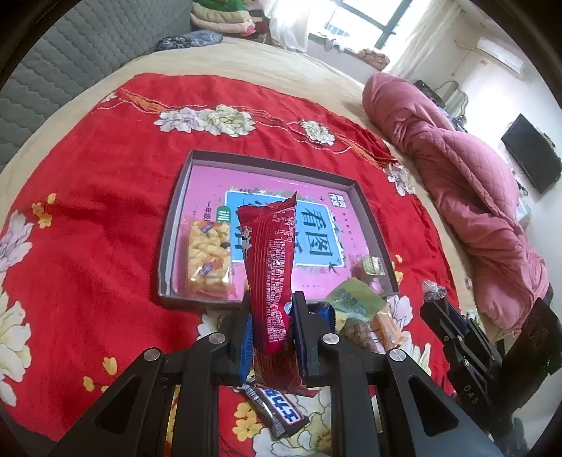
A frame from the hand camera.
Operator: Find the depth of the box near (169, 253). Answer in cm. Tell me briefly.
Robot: Estimated at 21.6 cm.
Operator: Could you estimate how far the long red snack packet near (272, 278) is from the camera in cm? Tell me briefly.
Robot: Maybe 9.8 cm.
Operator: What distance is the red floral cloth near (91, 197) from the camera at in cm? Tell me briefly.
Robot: 20.5 cm or so.
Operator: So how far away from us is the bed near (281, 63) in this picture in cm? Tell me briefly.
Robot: Roughly 84.0 cm from the viewpoint.
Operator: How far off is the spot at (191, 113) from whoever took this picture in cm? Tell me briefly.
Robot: That's 37.7 cm.
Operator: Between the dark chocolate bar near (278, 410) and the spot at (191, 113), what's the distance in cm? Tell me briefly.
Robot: roughly 51.5 cm
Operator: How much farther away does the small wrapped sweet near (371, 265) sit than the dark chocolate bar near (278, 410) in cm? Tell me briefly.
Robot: 12.3 cm more distance.
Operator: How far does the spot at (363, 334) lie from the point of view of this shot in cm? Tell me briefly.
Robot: 22.5 cm or so.
